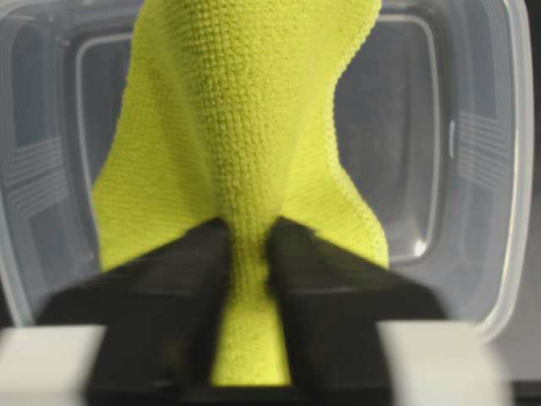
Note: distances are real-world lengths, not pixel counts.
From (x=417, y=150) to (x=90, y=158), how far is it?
0.524ft

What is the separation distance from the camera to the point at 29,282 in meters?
0.253

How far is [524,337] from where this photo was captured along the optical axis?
29.0 cm

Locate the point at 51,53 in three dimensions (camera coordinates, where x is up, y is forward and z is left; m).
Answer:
(0.067, 0.245, 0.096)

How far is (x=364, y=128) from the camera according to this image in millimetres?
261

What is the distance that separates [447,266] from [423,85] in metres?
0.090

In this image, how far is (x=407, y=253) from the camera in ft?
0.894

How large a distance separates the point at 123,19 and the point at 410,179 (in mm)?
155

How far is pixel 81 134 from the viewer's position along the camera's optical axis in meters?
0.260

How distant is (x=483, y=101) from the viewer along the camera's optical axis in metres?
0.241

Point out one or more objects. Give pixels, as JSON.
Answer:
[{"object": "clear container", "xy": [507, 169]}, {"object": "yellow towel", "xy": [237, 128]}]

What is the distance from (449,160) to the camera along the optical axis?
0.853ft

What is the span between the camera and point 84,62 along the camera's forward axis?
25.2 cm

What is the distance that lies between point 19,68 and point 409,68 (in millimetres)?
178

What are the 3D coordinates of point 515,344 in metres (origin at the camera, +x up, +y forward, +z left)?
(-0.079, 0.292, -0.139)
